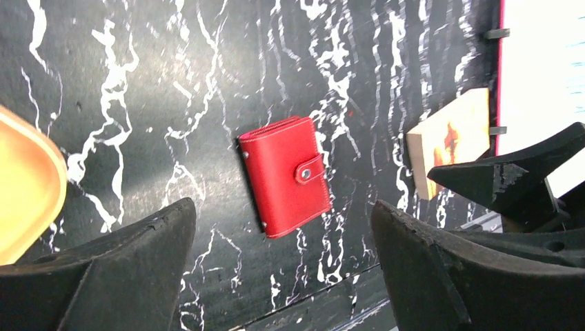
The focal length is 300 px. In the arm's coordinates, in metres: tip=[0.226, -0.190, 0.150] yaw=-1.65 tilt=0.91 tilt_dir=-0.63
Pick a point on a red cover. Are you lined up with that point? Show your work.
Red cover: at (283, 160)
Spot straight below the gripper: (198, 170)
Offset right in the image ≈ 0.073 m
Offset up in the image ≈ 0.007 m
Image right, in the arm's axes = (cos(yaw), sin(yaw)) = (cos(-1.65), sin(-1.65)) = (-0.079, -0.997)
Image up, in the arm's axes = (-sin(yaw), cos(yaw)) = (0.997, -0.079)
Move = offset right × image right + offset up × image up = 0.073 × (-0.079, -0.997) + 0.007 × (0.997, -0.079) = (0.001, -0.073) m
Goal = tip + move = (0.226, -0.190) + (0.001, -0.073) = (0.227, -0.263) m
Length of the move = √(0.001² + (-0.073)²) = 0.073 m
Lined up (within 0.02 m)? 0.073 ≥ 0.02, so no
